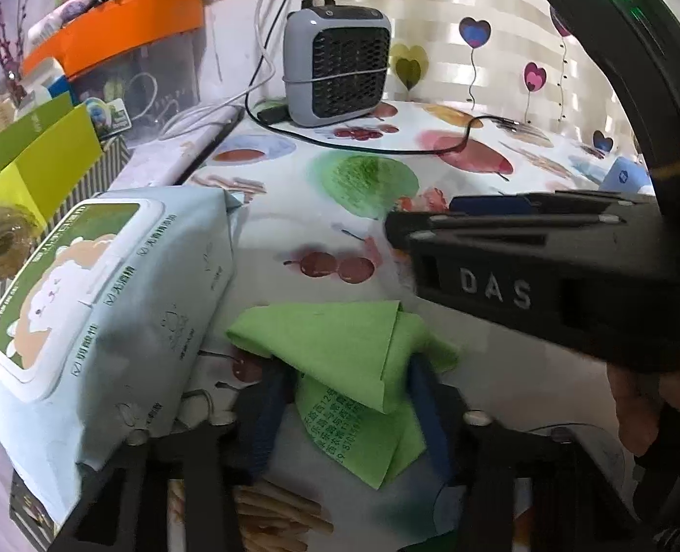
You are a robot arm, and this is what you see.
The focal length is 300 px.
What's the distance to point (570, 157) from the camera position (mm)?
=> 290 millimeters
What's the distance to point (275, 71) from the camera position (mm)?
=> 359 millimeters
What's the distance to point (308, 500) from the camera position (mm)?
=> 89 millimeters
